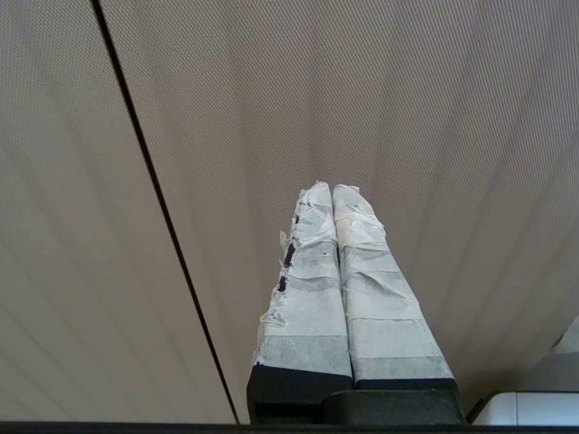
[INFO] camera-to-spot at pixel (558, 162) distance: 27 centimetres
[INFO] distance between the spot at pixel (562, 69) and the spot at pixel (217, 97): 20 centimetres
[INFO] deeper of the spot at pixel (51, 368) and the spot at pixel (562, 69): The spot at pixel (51, 368)
